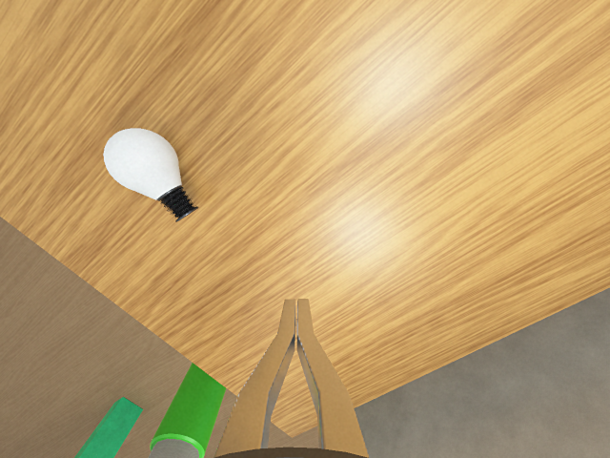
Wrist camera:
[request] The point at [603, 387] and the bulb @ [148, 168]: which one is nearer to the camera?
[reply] the bulb @ [148, 168]
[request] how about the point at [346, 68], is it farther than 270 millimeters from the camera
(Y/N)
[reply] N
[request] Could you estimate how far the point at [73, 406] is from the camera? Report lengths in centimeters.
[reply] 144.5 centimeters
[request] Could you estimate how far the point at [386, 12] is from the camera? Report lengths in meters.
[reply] 0.189 meters
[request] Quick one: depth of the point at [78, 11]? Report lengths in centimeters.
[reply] 19.2 centimeters
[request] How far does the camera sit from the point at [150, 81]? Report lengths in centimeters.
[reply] 20.9 centimeters
